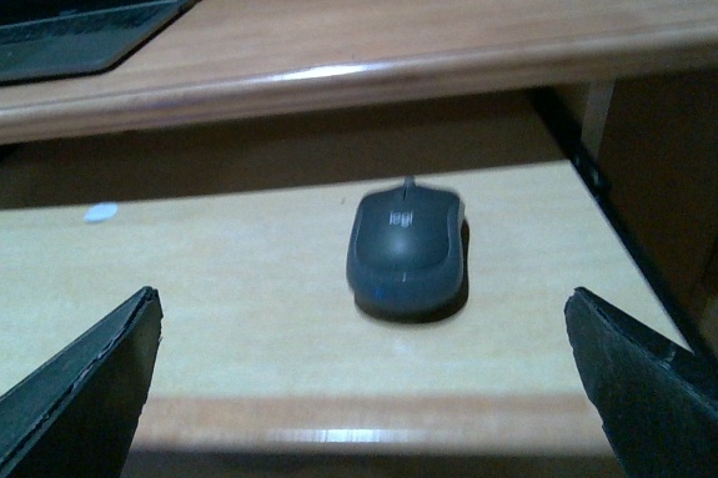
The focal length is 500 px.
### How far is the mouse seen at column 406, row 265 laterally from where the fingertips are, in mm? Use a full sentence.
The off-center distance of the mouse seen at column 406, row 265 from the gripper centerline is 32 mm right.

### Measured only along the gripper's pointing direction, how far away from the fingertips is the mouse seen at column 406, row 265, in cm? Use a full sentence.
The mouse seen at column 406, row 265 lies ahead of the gripper tips, along the gripper axis, by 10.5 cm.

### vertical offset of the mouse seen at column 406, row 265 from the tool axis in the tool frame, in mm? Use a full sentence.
For the arm to point straight at the mouse seen at column 406, row 265, its up/down shift in the gripper's frame is 72 mm down.

